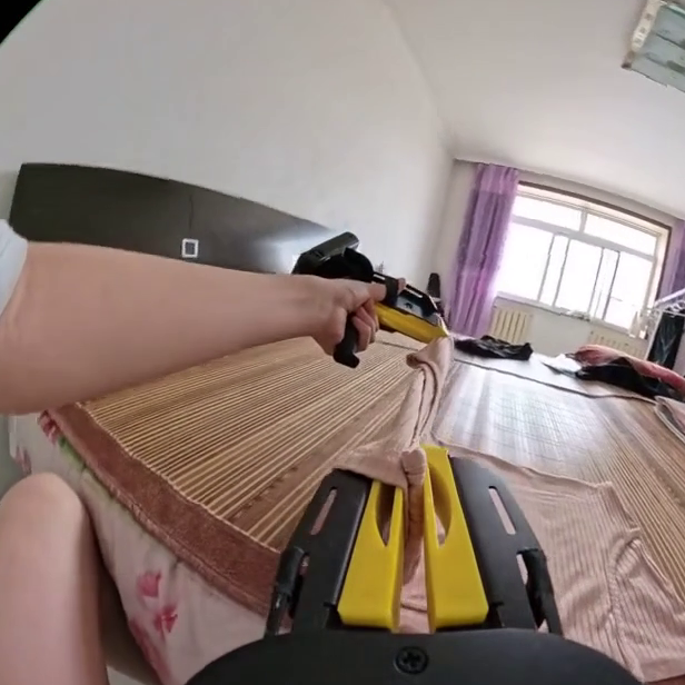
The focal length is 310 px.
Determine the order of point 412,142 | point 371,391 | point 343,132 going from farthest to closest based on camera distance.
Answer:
point 412,142
point 343,132
point 371,391

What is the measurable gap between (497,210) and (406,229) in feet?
4.548

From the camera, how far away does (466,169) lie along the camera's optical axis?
3.684 metres

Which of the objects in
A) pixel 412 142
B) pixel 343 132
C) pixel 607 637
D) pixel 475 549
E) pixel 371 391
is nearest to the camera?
pixel 475 549

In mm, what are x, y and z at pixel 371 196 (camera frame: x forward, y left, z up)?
(2468, -190, 1199)

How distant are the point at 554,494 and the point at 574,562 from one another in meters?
0.140

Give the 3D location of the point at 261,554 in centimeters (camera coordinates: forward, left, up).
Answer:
(24.1, 8.4, -18.4)

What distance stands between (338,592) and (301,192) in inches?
79.80

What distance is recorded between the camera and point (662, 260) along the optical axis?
8.622ft

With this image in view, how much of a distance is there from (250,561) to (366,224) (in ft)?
8.494

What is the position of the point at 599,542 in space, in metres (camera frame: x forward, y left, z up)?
(0.227, -0.295, -0.226)

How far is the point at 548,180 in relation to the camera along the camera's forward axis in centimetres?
324.8

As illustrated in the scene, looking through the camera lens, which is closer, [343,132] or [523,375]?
[523,375]

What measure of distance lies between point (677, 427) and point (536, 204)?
3.915m

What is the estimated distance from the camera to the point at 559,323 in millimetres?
3347

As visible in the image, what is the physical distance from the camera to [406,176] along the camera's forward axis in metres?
2.828

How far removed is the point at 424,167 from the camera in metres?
3.076

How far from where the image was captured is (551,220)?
3390mm

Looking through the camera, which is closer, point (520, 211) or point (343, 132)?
point (343, 132)

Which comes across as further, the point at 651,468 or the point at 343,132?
the point at 343,132

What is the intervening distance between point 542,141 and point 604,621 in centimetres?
401.0

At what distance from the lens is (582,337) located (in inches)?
126.21

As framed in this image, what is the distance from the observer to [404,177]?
9.179 ft
